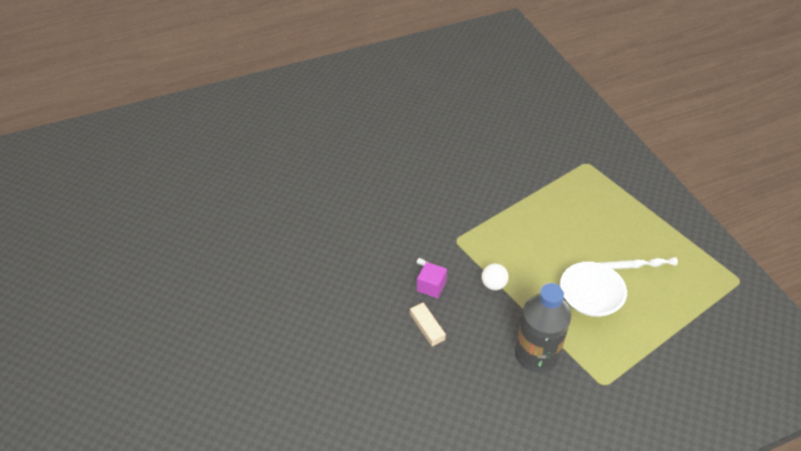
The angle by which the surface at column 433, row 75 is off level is 0 deg.
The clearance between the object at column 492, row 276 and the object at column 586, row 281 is 3.1 in.
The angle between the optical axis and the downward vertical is 41 deg.
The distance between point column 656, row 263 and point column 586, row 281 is 4.7 in.
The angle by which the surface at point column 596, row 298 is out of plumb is 90 deg.
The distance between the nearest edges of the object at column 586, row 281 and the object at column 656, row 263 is 0.6 in.
